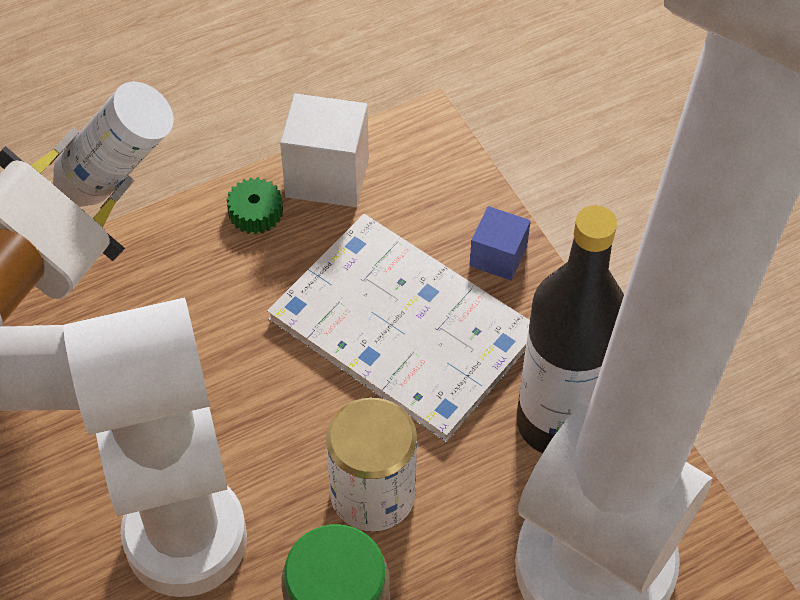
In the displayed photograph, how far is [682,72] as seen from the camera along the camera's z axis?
253.6 cm

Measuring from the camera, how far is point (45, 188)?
1.21m

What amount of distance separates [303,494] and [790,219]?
51.77 inches

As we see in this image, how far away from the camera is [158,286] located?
55.75 inches

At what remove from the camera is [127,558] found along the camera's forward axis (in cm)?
124.1

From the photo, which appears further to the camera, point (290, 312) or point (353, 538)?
point (290, 312)

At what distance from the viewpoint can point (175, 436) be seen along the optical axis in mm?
1074

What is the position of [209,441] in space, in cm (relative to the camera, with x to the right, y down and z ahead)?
(-14.1, 10.5, 110.2)

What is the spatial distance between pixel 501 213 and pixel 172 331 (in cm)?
48.4

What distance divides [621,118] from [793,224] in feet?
1.10

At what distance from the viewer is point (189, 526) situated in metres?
1.19

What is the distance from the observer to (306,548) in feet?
3.68

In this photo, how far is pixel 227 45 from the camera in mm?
2567

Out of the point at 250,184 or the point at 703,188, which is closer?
the point at 703,188

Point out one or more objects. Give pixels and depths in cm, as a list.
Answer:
- book (403,325): 137.6 cm
- bottle (113,143): 121.8 cm

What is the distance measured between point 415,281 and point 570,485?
355 mm

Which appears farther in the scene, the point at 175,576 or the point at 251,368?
the point at 251,368

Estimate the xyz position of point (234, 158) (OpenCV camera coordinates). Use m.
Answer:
(-0.270, -0.231, 2.431)
